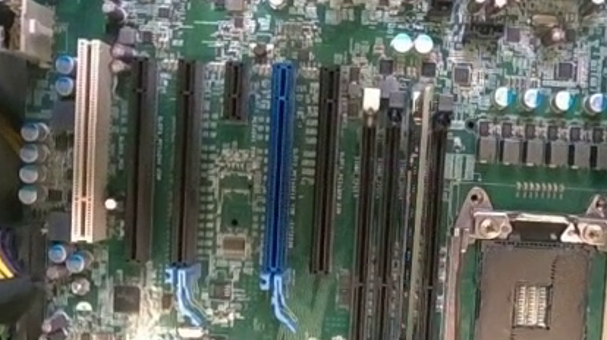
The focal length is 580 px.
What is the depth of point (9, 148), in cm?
25.3
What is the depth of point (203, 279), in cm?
25.8
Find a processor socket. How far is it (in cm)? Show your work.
Pixel: (530, 298)
Endpoints: (478, 303), (584, 311)
Span in pixels = sqrt((584 - 478)^2 + (311 - 303)^2) = 106 px
Real span: about 4.8 cm
Depth = focal length * real span / span in pixels = 580 * 4.8 / 106 = 26.3 cm
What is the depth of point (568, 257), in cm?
25.7
